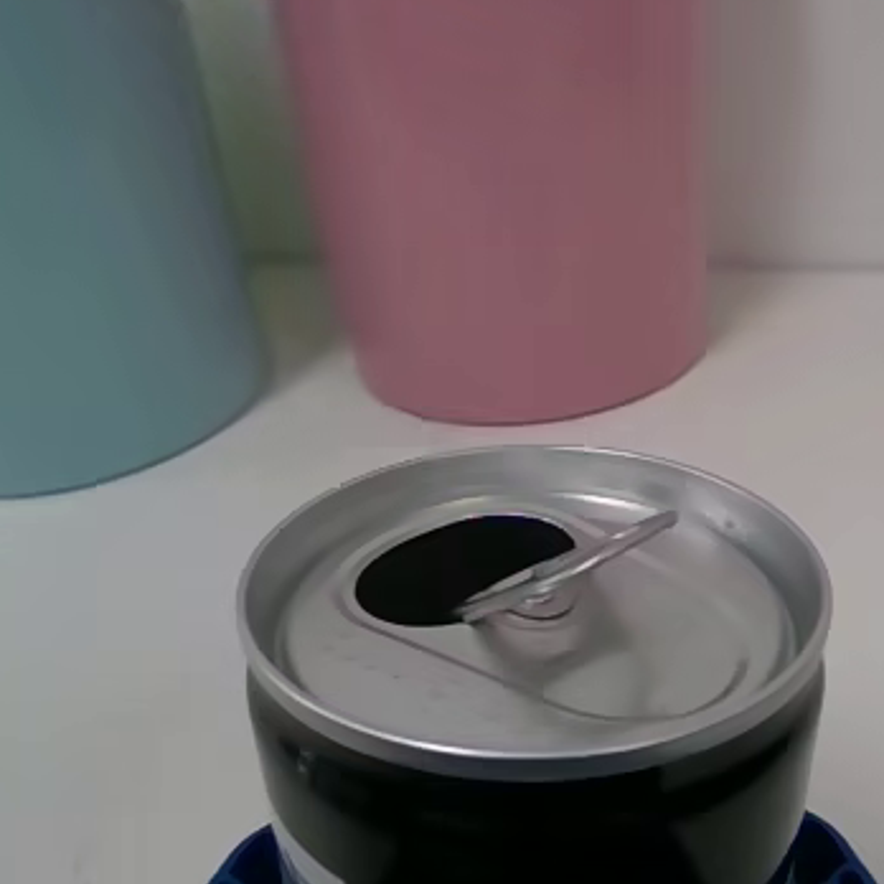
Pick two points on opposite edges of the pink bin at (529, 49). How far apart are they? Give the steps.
Real span ≈ 13.5 cm
Edges: (285, 49), (699, 49)
Apparent span = 699 - 285 = 414 px
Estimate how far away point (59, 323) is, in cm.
33.1
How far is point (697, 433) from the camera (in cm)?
35.1
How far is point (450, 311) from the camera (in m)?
0.34
